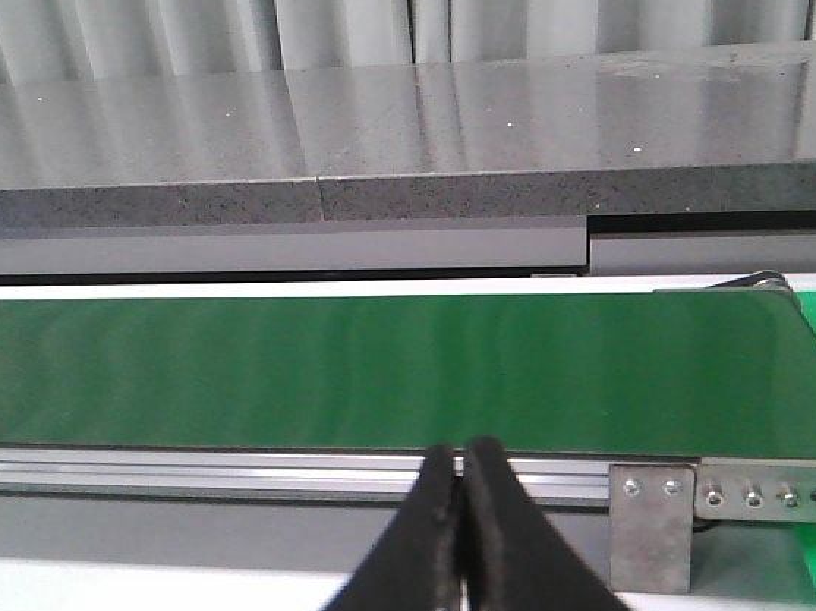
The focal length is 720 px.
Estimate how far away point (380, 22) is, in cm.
96.2
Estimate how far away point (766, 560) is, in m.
0.310
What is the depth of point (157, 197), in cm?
57.1
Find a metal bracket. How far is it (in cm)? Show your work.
Position in the image: (651, 495)
Edge pixels: (611, 528), (692, 528)
Span in the image = 692 − 611 = 81 px
Physical span ≈ 3.1 cm
Depth = focal length × physical span / span in the image = 720 × 3.1 / 81 = 27.6 cm
